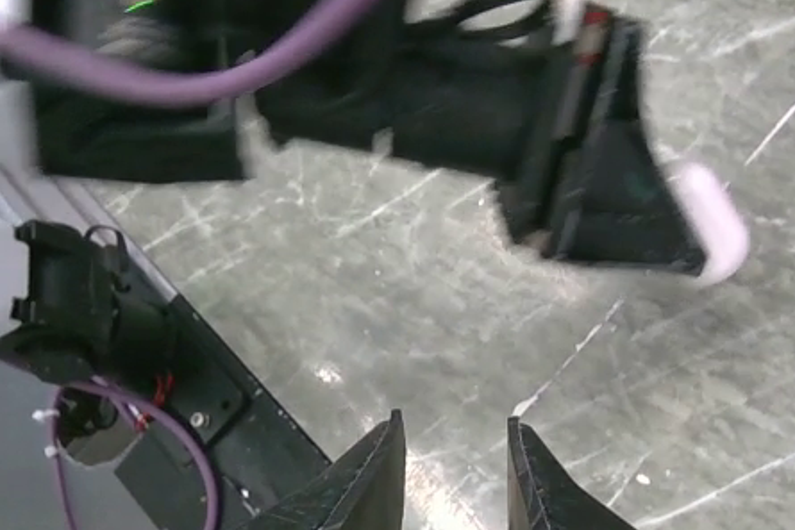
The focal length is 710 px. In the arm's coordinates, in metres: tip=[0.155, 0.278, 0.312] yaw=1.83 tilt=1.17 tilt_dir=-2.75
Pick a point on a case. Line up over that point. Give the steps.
Case: at (704, 222)
Going straight down, the gripper lands at: (619, 509)
Offset right in the picture ≈ 0.059 m
Offset up in the picture ≈ 0.123 m
Picture right, in the arm's axes = (cos(yaw), sin(yaw)) = (cos(1.83), sin(1.83)) = (-0.256, 0.967)
Picture up, in the arm's axes = (-sin(yaw), cos(yaw)) = (-0.967, -0.256)
Move = offset right · picture right + offset up · picture up = 0.059 · (-0.256, 0.967) + 0.123 · (-0.967, -0.256) = (-0.134, 0.026) m
New position = tip + move = (0.155, 0.278) + (-0.134, 0.026) = (0.021, 0.304) m
Length of the move = √((-0.134)² + 0.026²) = 0.136 m
Already lined up (within 0.02 m)? 0.136 ≥ 0.02, so no
